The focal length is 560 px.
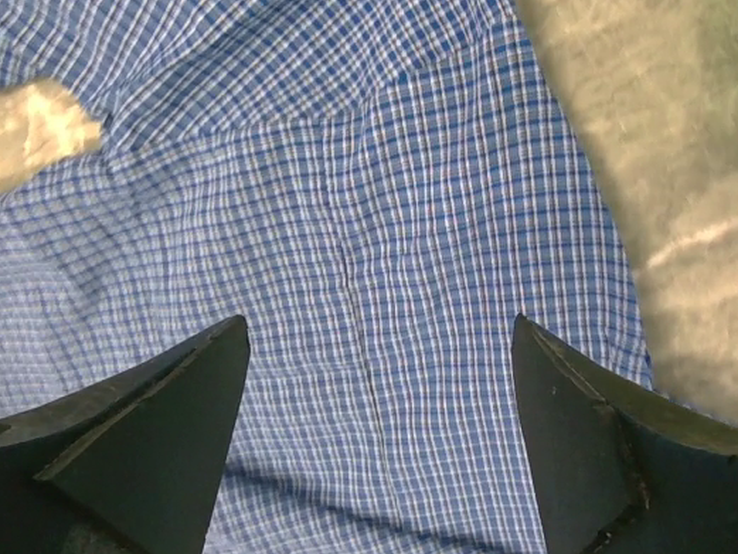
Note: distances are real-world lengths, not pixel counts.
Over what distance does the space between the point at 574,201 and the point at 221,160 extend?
0.17 m

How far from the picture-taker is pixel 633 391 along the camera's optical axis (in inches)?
3.65

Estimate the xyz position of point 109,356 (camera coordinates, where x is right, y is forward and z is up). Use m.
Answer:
(-0.145, 0.321, -0.044)

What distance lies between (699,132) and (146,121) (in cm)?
24.8

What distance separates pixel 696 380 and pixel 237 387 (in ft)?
0.69

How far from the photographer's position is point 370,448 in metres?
0.29

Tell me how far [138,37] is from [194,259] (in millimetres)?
110

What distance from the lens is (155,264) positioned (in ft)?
1.01

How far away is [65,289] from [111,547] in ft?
0.92

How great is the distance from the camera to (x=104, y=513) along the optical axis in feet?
0.27

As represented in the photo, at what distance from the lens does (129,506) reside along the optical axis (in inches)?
3.48

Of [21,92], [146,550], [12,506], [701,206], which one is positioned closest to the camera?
[12,506]

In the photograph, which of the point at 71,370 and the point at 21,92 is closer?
the point at 21,92

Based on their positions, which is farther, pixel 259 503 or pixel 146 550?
pixel 259 503

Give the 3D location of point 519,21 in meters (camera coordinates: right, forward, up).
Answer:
(0.062, 0.222, 0.105)

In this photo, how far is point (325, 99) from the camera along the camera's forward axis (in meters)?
0.26

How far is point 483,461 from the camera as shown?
0.915 feet

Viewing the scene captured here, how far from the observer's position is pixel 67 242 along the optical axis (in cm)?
30.6

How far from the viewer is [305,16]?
0.24 metres

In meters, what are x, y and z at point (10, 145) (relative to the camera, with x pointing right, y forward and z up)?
(-0.197, 0.311, 0.072)

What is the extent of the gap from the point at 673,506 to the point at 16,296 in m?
0.37

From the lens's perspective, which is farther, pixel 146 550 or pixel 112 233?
pixel 112 233

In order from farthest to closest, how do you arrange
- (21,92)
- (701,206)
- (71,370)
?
(71,370)
(21,92)
(701,206)
